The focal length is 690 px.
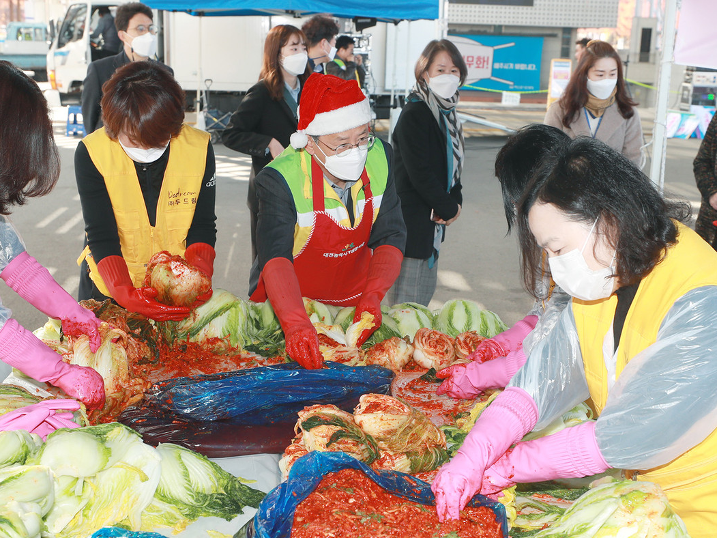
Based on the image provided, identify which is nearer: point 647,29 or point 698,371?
point 698,371

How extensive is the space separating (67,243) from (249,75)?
6536mm

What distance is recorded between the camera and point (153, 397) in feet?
7.87

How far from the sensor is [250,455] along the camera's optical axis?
2166mm

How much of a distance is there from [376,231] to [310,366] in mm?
857

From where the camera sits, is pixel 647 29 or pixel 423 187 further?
pixel 647 29

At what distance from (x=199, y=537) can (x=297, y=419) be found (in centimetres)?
55

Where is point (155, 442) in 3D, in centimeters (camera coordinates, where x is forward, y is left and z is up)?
(216, 64, -54)

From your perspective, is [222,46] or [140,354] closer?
[140,354]

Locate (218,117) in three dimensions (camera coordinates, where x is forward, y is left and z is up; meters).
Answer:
(12.87, 2.61, 2.84)

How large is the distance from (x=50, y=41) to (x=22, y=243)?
49.1 feet

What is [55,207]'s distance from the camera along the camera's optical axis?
9.11 m

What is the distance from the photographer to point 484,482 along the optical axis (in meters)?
1.75

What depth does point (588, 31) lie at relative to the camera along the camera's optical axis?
24844 mm

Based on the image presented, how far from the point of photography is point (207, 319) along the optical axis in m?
2.89

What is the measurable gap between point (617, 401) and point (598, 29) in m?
25.4

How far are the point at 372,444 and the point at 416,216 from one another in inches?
96.0

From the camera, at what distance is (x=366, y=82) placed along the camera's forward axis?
12.2 m

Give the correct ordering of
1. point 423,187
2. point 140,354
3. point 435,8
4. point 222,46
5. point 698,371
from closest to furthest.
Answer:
point 698,371
point 140,354
point 423,187
point 435,8
point 222,46

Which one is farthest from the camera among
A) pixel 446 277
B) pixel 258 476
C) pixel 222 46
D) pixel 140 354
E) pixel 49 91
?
pixel 49 91

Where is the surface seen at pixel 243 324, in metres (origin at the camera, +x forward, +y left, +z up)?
(2.92, 0.49, -0.24)

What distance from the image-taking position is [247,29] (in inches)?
509

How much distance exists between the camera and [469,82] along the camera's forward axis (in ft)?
53.8
